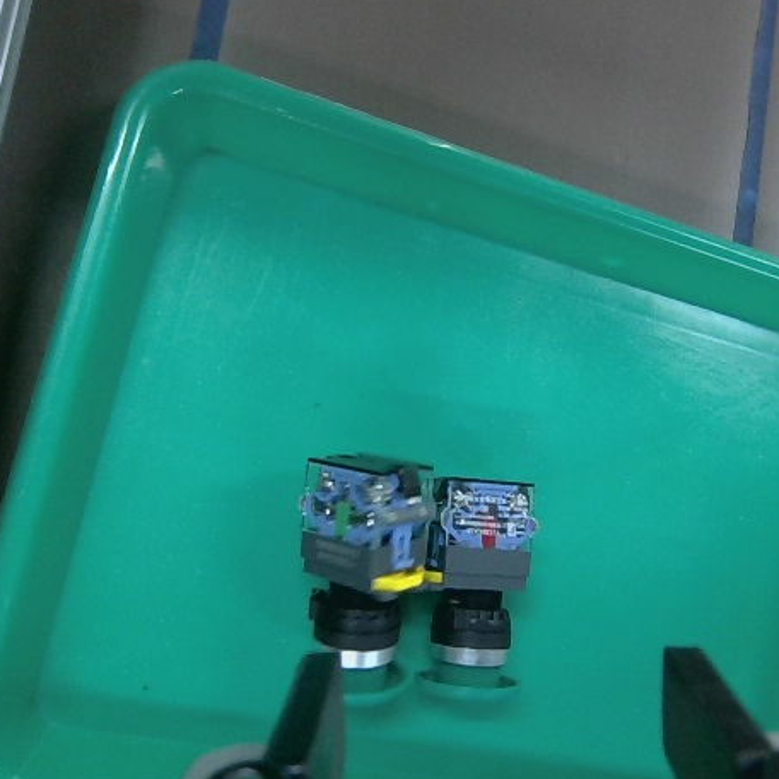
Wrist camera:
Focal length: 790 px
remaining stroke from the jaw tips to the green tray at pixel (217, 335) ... 0.136 m
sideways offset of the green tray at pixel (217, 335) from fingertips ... 0.095 m to the left
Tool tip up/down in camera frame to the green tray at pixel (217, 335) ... Up
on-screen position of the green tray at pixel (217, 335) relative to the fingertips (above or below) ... Above
